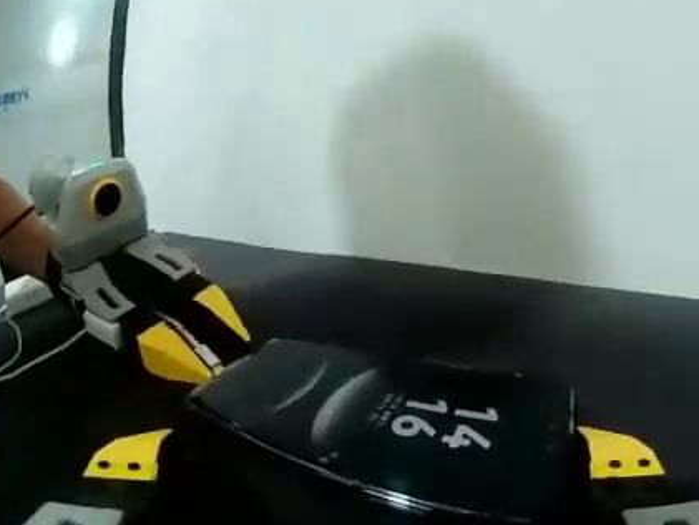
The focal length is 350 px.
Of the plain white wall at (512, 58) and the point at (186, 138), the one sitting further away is the point at (186, 138).
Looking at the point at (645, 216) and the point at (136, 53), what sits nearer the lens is the point at (645, 216).
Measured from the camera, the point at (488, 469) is 7.2 centimetres away.
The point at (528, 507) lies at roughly 5.8 centimetres from the camera.
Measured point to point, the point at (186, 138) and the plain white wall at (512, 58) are 59.0 centimetres apart.
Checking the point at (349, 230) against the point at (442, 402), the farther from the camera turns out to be the point at (349, 230).
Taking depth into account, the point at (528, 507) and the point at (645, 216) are 23.4 centimetres apart.
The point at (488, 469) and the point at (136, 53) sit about 114.3 centimetres from each other.
